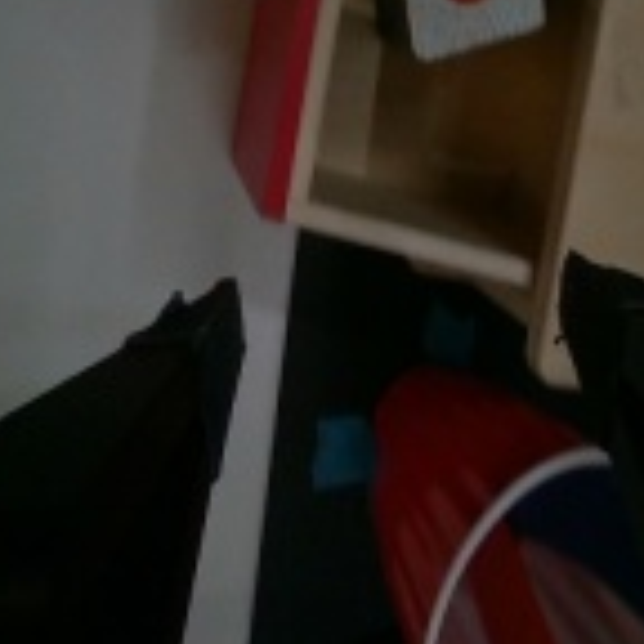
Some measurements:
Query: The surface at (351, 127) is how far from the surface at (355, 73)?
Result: The real-world distance between the surface at (355, 73) and the surface at (351, 127) is approximately 1.6 cm.
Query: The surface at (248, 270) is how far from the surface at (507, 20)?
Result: The real-world distance between the surface at (507, 20) and the surface at (248, 270) is approximately 13.1 cm.
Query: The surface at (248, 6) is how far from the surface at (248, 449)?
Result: The real-world distance between the surface at (248, 449) and the surface at (248, 6) is approximately 13.7 cm.
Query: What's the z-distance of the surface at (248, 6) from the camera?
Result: The image puts the surface at (248, 6) at a depth of 26.4 cm.
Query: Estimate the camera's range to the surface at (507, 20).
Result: In this image, the depth of the surface at (507, 20) is roughly 20.4 cm.
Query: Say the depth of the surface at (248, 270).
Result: From the viewpoint of this photo, the surface at (248, 270) is 28.8 cm away.
